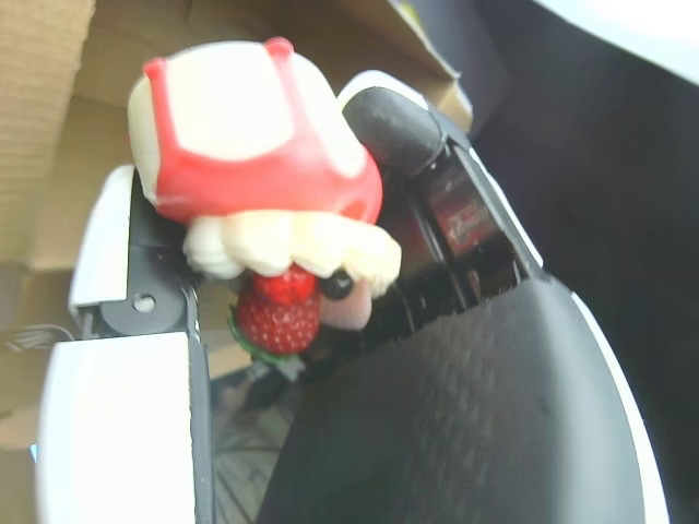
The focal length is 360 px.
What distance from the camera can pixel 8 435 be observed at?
185 mm
